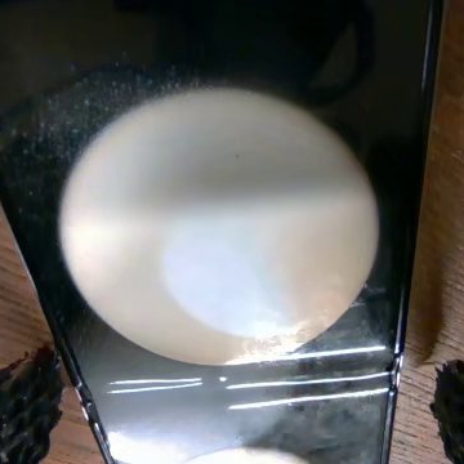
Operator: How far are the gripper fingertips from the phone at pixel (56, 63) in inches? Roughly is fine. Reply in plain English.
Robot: Something like 3 inches.
